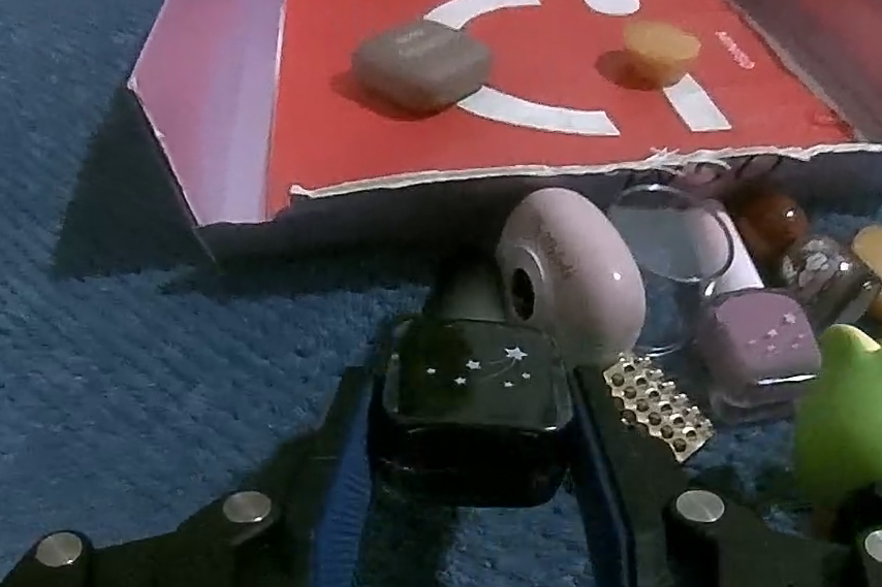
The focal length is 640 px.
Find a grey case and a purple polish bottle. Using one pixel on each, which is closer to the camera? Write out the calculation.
Grey case: pixel (420, 65), depth ≈ 24.8 cm
Purple polish bottle: pixel (759, 354), depth ≈ 16.0 cm
Comparison: 16.0 < 24.8
Closer: purple polish bottle
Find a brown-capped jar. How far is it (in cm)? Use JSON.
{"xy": [774, 223], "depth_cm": 19.5}
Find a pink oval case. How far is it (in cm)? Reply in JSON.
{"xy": [573, 271], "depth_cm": 15.0}
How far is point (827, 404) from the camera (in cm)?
10.8
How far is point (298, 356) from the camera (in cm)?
17.2
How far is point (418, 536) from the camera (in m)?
0.138
